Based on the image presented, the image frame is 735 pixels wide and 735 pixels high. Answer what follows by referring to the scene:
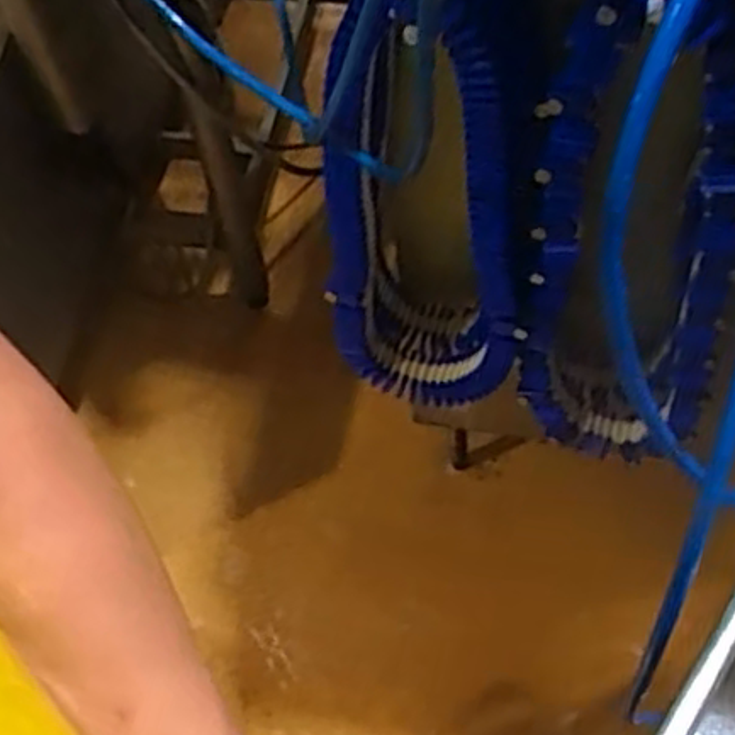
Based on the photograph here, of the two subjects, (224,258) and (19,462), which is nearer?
(19,462)

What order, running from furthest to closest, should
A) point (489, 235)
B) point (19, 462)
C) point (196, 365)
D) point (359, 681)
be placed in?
point (196, 365) > point (359, 681) > point (489, 235) > point (19, 462)

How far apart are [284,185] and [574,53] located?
3.771ft

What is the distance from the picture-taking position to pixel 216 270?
164.8 centimetres

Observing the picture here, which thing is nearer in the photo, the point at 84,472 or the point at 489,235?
the point at 84,472

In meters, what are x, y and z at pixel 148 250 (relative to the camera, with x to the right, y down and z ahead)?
(-0.346, -0.183, 1.626)

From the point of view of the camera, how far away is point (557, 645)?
1.314 meters

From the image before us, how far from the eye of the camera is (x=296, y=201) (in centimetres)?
180.7

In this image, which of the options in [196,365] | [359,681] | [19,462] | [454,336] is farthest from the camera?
[196,365]

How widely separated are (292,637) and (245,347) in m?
0.521

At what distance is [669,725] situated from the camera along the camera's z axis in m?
0.619

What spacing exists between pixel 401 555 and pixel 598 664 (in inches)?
11.95

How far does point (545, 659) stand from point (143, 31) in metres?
0.924

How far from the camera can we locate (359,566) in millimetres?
1392

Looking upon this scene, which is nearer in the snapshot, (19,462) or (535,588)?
(19,462)

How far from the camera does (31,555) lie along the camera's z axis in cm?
36.6

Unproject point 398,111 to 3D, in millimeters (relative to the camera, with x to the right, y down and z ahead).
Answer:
(23, -188, 759)

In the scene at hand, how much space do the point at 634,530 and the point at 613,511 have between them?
39 millimetres

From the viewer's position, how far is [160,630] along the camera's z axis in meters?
0.383

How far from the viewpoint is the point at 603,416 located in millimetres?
1031

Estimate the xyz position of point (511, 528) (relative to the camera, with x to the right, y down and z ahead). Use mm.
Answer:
(202, 226, 1388)

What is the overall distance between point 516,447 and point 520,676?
33.3 centimetres

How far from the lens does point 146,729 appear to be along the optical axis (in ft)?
1.236
